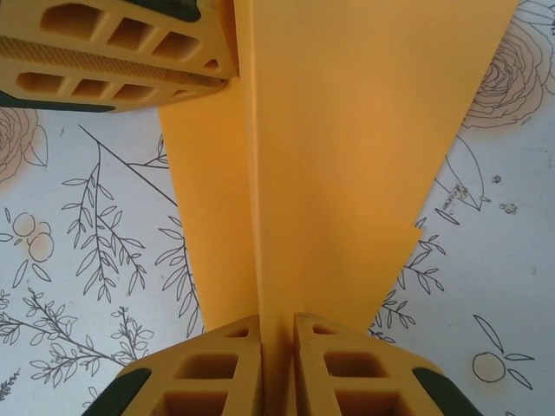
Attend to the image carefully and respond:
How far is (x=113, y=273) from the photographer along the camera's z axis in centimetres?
10.9

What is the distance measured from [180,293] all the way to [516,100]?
0.394 feet

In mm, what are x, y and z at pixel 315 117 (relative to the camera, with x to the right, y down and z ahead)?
(11, -27, 102)

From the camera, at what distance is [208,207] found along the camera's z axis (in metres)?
0.11

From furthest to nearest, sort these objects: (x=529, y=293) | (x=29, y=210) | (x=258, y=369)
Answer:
(x=29, y=210), (x=529, y=293), (x=258, y=369)

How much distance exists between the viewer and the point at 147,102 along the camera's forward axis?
0.11 m

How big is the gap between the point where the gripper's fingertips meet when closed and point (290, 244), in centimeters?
2.4

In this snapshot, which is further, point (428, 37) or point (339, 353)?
point (428, 37)

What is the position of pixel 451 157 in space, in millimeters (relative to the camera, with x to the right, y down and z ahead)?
(53, -15, 104)

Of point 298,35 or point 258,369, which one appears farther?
point 298,35

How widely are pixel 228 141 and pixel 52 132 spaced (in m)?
0.07

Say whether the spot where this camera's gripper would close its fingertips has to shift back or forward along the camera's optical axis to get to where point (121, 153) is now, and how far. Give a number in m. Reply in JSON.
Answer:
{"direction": "forward", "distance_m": 0.022}

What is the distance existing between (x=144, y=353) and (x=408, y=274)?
0.272 feet

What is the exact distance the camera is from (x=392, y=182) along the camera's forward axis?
102 millimetres

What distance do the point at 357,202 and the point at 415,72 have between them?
1.74 inches

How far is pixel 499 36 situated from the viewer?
107mm

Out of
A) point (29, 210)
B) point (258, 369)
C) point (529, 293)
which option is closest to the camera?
point (258, 369)

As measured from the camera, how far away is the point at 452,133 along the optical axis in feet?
0.34

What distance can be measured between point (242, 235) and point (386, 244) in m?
0.04

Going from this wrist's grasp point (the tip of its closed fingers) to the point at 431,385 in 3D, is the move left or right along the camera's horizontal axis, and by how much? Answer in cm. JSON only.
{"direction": "right", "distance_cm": 2.6}

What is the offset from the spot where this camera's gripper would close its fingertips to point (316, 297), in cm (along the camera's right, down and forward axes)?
(1.0, -0.8, 0.5)

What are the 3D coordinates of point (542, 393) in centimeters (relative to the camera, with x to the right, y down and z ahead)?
(7.1, 5.0, 9.1)

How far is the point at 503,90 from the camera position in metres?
0.11

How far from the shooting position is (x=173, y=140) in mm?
113

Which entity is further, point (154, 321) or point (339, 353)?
point (154, 321)

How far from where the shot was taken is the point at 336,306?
9.8 centimetres

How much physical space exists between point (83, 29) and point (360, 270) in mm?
89
